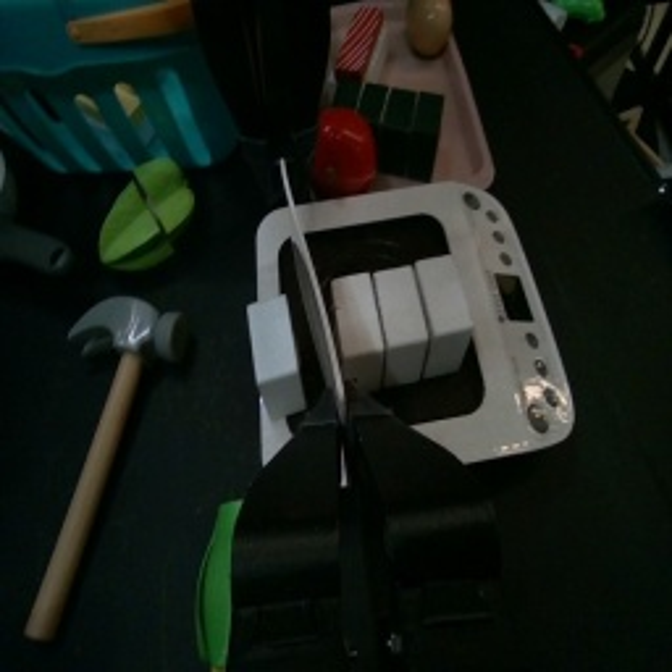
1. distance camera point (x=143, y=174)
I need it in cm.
In camera coordinates, point (x=143, y=174) has a depth of 29.3cm.
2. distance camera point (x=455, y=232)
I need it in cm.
In camera coordinates, point (x=455, y=232) has a depth of 27.2cm.
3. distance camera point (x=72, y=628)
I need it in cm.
In camera coordinates, point (x=72, y=628) has a depth of 21.7cm.
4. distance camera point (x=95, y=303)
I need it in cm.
In camera coordinates, point (x=95, y=303) has a depth of 29.6cm.
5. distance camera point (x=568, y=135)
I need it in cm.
In camera coordinates, point (x=568, y=135) has a depth of 34.8cm.
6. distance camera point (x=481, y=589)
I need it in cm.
In camera coordinates, point (x=481, y=589) has a depth of 7.3cm.
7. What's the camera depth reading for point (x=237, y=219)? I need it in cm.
The photo places point (x=237, y=219) at a depth of 32.1cm.
